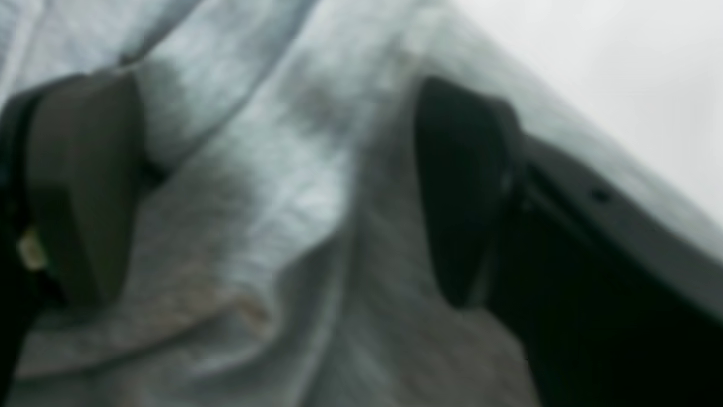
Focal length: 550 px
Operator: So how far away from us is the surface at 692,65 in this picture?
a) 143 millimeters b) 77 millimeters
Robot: a
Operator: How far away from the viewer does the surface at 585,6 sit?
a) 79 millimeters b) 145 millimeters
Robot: b
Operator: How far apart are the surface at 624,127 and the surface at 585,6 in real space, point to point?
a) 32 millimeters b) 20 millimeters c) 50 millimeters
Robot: a
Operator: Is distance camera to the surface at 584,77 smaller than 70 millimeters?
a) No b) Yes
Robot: a
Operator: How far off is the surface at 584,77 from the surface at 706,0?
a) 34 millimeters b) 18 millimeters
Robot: a
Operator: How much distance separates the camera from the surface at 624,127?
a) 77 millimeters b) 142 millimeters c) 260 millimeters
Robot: b
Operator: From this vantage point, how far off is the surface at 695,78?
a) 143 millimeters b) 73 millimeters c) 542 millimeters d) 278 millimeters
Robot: a
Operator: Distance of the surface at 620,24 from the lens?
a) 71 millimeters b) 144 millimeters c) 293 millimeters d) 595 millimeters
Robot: b
